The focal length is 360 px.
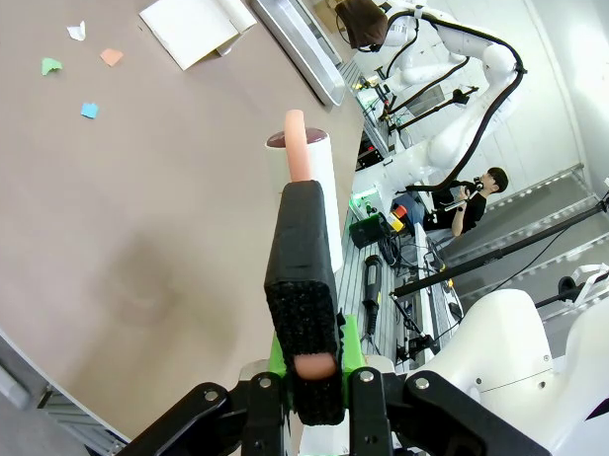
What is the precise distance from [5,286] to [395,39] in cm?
125.8

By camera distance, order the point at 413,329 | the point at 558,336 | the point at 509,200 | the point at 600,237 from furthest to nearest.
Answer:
the point at 509,200
the point at 600,237
the point at 558,336
the point at 413,329

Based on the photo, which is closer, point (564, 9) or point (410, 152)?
point (410, 152)

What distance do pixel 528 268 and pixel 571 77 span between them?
2.23 m

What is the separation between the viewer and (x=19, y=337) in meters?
0.15

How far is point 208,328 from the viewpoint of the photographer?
0.29 metres

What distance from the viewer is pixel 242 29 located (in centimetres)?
39.8

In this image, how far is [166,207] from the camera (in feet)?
0.99

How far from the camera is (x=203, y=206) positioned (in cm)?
34.2

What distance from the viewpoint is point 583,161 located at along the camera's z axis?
3.45m

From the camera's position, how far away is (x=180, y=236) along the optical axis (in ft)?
0.99

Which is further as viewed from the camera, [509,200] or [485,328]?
[509,200]

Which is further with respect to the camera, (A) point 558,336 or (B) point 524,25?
(B) point 524,25

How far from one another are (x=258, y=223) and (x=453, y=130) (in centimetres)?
82.6

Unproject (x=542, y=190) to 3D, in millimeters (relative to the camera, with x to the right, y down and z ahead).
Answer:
(3081, -524, 3918)

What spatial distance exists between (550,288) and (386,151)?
2.20 meters

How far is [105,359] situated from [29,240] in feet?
0.30

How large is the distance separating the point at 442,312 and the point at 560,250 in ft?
9.14

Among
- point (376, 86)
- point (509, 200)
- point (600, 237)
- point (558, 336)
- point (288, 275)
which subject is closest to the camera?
point (288, 275)

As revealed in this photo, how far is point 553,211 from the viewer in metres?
3.56

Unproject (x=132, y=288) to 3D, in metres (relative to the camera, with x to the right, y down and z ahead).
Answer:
(-0.126, 0.043, 0.239)

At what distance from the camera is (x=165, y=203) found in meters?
0.30

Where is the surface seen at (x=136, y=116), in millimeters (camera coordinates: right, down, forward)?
(-160, -108, 307)
